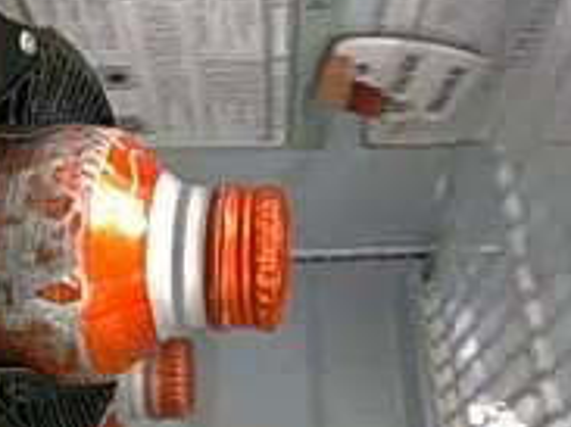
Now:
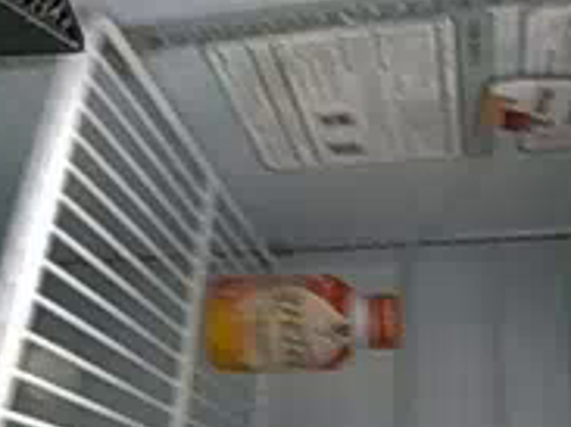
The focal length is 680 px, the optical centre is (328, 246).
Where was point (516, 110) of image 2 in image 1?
[366, 83]
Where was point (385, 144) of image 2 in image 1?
[174, 121]
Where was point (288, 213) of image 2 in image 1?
hidden
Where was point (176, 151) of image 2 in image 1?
out of view
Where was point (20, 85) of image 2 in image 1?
out of view
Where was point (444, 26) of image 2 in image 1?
out of view
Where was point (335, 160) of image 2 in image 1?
hidden
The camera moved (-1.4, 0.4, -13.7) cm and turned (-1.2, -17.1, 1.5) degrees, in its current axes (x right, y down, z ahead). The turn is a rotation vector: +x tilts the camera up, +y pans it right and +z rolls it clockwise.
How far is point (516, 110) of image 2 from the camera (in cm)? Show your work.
Same point in image 1: (366, 83)
Lens distortion: small
With the camera's turn undone = (366, 83) rotated by (1.2, 17.1, -1.5) degrees = (575, 53)
Parallax in x = 575 - 516 = 59 px
Pixels from centre = 575 - 328 = 247 px
Depth = (focal length · move right - pixels from centre · move ahead) / parallax = (680 · (-1.4) - 247 · (-13.7)) / 59 = (-952 - (-3383.9)) / 59 = 2431.9 / 59 = 41.2 cm
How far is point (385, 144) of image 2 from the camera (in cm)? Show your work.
Same point in image 1: (174, 121)
Lens distortion: small
With the camera's turn undone = (174, 121) rotated by (1.2, 17.1, -1.5) degrees = (376, 110)
Parallax in y = 110 - 144 = -34 px
Pixels from centre = 110 - 246 = -136 px
Depth = (focal length · move down - pixels from centre · move ahead) / parallax = (680 · 0.4 - (-136) · (-13.7)) / (-34) = (272 - 1863.2) / (-34) = -1591.2 / (-34) = 46.8 cm
